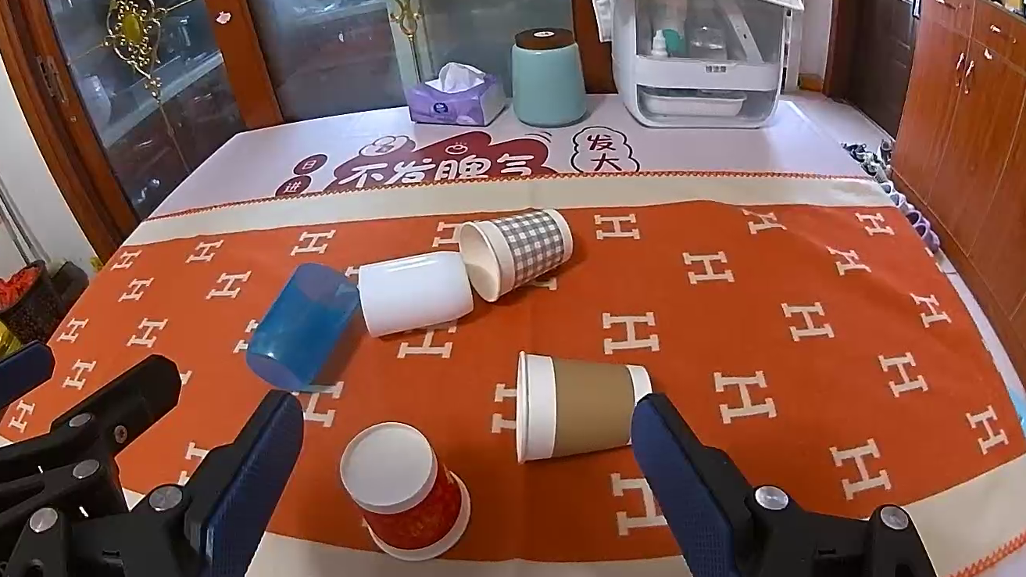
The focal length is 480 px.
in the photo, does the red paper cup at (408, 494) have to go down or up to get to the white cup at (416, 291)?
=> Up.
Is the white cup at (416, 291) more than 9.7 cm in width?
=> No.
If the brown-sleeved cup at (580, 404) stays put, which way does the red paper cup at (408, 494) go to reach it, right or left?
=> Right.
